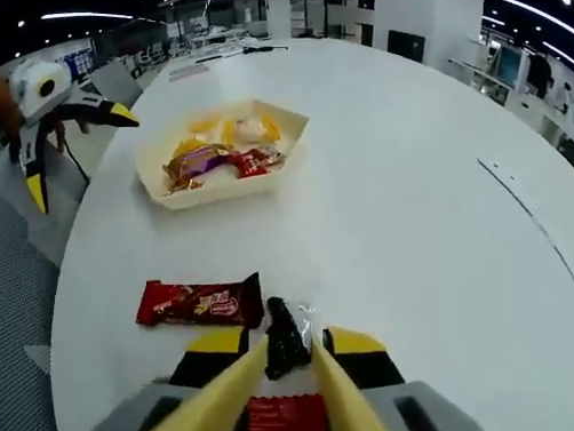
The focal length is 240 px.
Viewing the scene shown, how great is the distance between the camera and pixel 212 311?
142 millimetres

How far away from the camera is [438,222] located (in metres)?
0.201

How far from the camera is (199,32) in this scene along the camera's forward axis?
4.481 meters

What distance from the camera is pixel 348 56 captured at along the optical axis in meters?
0.798

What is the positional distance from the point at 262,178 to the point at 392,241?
0.123 metres

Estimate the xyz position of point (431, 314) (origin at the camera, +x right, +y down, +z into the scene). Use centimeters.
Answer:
(10.5, 7.1, 14.1)

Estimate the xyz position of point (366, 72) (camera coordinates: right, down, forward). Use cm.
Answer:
(23.3, -42.7, 59.7)

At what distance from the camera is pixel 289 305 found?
142mm

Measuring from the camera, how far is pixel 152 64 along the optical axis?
486.0 cm

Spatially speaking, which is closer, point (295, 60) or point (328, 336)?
point (328, 336)

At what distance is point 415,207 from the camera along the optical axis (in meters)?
0.215

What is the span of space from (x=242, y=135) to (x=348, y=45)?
128.5cm

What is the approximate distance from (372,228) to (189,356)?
0.173m

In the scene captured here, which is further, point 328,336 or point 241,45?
point 241,45

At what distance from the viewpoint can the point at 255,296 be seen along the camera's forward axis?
14.9 cm

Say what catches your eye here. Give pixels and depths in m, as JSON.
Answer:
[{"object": "small dark wrapped candy", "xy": [286, 342], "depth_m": 0.122}, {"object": "red chocolate bar", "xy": [198, 303], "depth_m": 0.145}, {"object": "white table", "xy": [407, 199], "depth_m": 0.223}]

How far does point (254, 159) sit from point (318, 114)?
174 millimetres

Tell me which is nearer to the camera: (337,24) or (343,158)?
(343,158)
